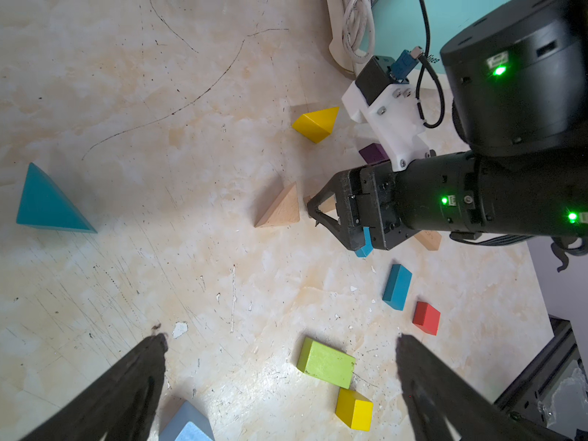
Which way should I jog the tool to line it up with the red block, left or right?
right
